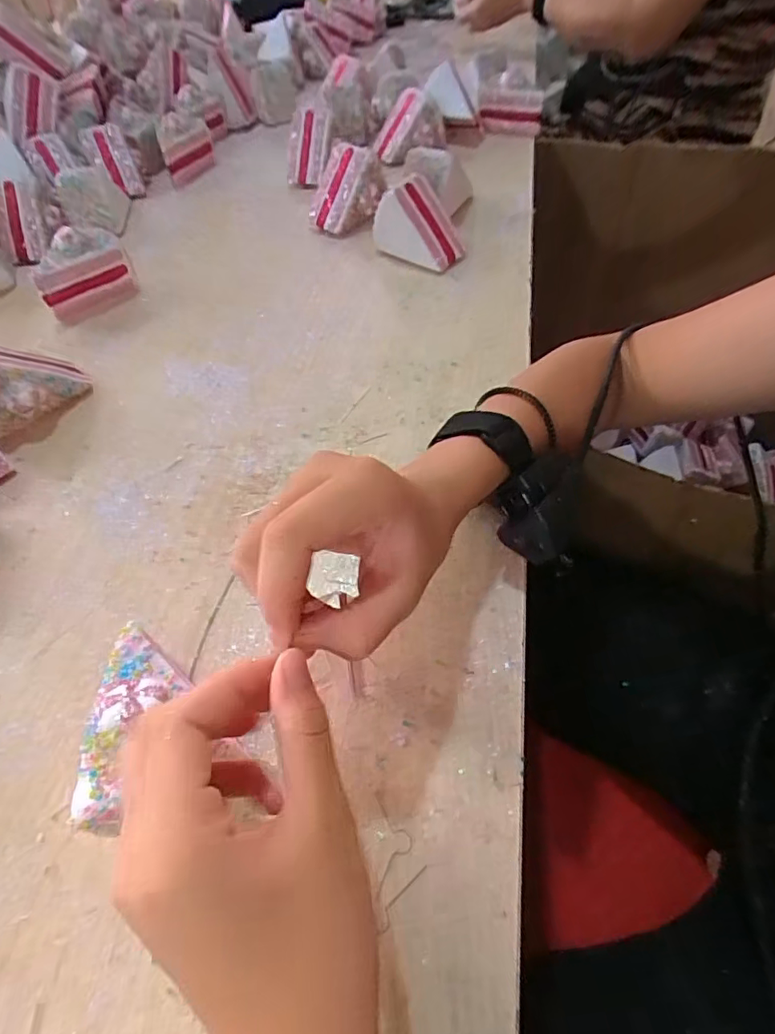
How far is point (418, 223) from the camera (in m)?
0.494
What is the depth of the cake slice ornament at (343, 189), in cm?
57.7
